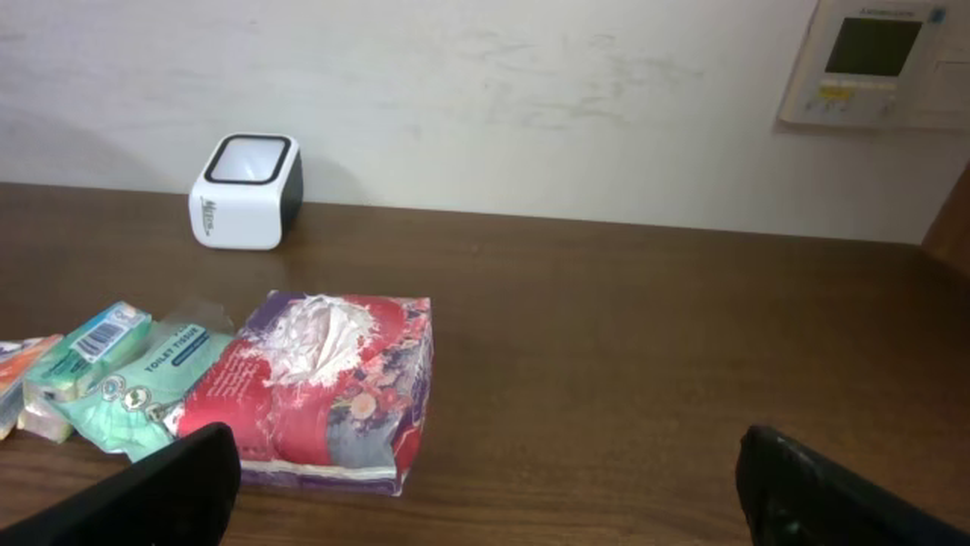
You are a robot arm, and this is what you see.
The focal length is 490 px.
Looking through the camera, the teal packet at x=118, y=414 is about 0.259 metres away.
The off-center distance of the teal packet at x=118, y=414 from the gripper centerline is 0.193 metres left.
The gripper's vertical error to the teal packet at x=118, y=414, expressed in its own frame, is 0.106 metres down.
